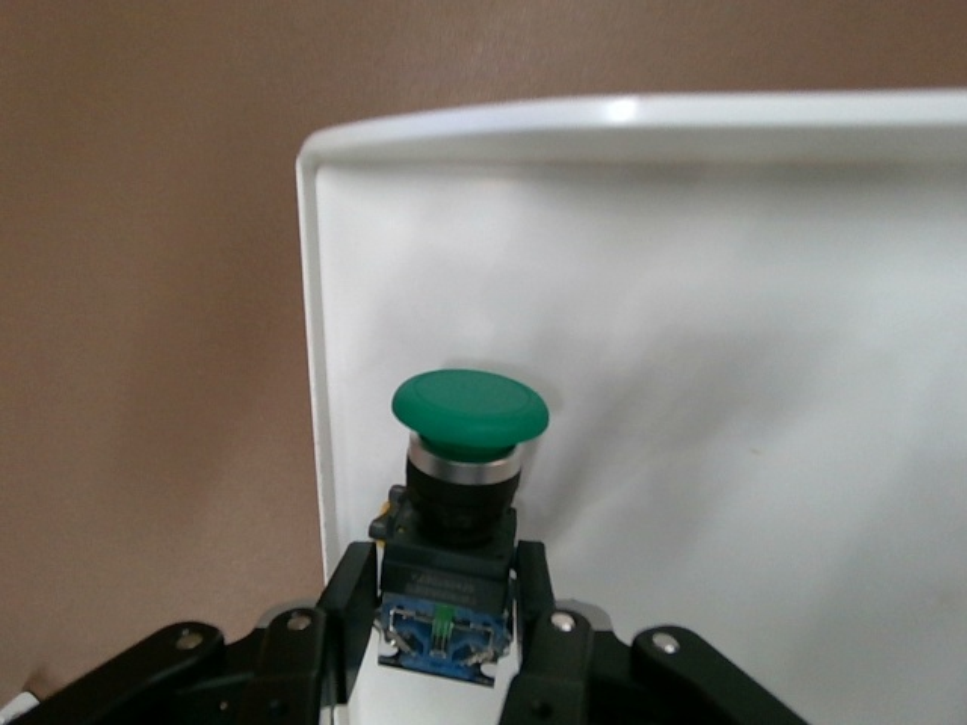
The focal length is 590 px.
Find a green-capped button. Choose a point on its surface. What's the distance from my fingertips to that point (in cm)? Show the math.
Where the fingertips would meet: at (448, 577), depth ≈ 16.4 cm
Green-capped button: at (469, 414), depth ≈ 13.7 cm
Forward = object depth − fingertip depth = 13.7 − 16.4 = -2.7 cm
Right of the fingertips ≈ 0.7 cm
Down from the fingertips ≈ -4.8 cm
Distance = √(forward² + right² + down²) = √((-2.7)² + 0.7² + (-4.8)²) = 5.6 cm
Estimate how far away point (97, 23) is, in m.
0.24
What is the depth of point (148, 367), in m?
0.27
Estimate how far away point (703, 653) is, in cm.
10.6
